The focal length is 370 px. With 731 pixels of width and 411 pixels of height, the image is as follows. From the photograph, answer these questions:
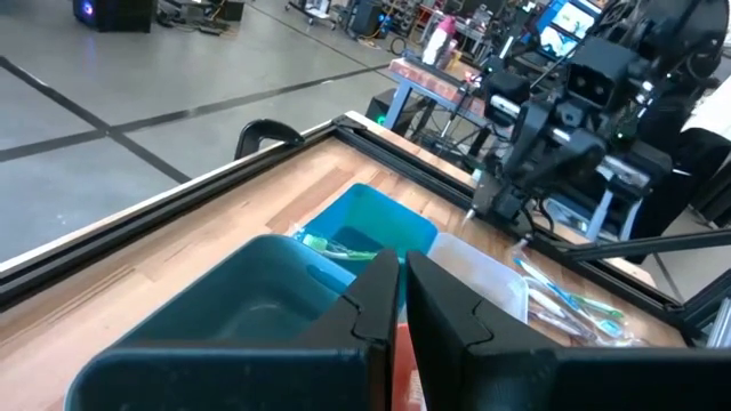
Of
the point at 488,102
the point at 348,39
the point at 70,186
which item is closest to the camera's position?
the point at 488,102

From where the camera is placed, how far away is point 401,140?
85.9 cm

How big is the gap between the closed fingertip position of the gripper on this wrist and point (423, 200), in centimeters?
58.1

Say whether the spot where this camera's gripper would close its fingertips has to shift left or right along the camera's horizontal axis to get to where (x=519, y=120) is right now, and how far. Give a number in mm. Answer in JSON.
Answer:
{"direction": "right", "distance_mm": 147}

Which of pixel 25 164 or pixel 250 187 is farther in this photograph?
pixel 25 164

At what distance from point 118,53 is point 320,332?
341.0 cm

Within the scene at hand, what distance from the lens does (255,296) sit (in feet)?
1.165

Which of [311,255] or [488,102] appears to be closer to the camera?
[311,255]

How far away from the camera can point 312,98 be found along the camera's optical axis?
11.089ft

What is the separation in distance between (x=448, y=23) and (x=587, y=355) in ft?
6.440

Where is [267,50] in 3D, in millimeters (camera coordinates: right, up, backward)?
(-1093, 1731, -4036)

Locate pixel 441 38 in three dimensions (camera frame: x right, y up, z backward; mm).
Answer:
(355, 821, -1773)

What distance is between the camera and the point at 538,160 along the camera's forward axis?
1.218 ft

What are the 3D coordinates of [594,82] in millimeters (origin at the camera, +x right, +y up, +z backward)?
(206, 114, -332)

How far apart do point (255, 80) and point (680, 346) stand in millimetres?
3316

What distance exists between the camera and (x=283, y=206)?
0.513m

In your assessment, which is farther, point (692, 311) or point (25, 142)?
point (25, 142)

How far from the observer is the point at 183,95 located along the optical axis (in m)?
2.547

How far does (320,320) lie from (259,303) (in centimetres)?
31.6

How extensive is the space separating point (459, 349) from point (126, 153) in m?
2.179

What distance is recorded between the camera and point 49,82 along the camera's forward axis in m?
2.076

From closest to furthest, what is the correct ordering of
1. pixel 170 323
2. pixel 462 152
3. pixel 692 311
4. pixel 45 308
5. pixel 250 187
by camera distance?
pixel 170 323, pixel 45 308, pixel 250 187, pixel 692 311, pixel 462 152

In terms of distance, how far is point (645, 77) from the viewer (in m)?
0.337

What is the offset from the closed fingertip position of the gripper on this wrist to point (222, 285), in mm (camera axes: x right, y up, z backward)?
(-130, -45, -195)

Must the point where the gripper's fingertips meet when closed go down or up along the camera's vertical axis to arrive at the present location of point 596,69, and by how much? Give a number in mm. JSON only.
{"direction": "up", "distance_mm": 142}

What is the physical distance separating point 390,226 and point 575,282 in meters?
0.379

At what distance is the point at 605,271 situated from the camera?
699mm
